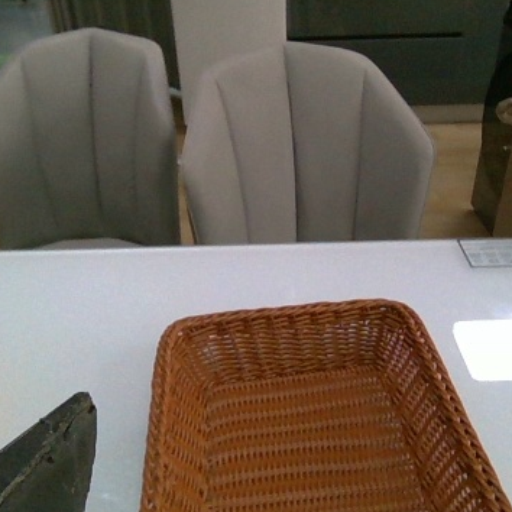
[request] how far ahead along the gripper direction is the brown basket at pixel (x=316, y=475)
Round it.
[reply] 26 cm.
